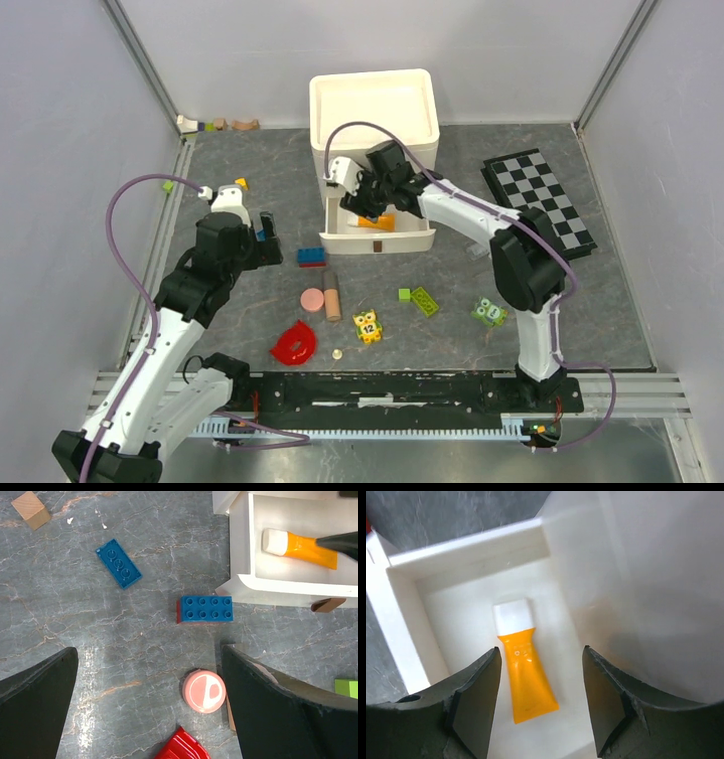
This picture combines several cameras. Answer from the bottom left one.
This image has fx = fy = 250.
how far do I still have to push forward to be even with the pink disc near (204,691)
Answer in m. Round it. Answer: 0.05 metres more.
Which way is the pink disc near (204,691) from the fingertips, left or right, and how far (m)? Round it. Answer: 0.07 metres to the right or so.
